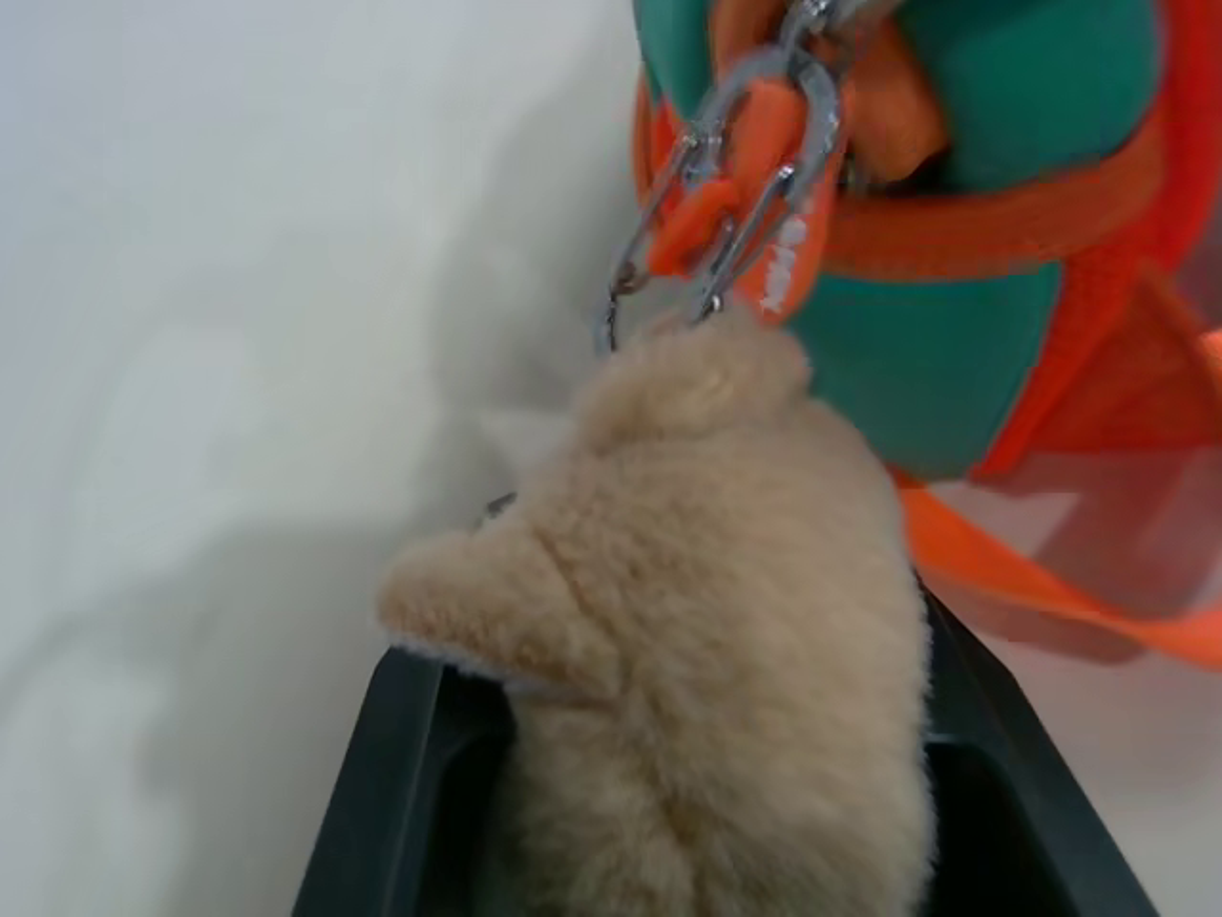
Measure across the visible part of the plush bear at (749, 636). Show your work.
Real size ≈ 3.8 cm
Edge pixels: (511, 751), (907, 561)
Size in pixels = √((907 - 511)² + (751 - 561)²) = 439 px
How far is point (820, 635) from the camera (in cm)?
5.8
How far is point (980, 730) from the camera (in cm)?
6.2
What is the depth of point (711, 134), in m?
0.079
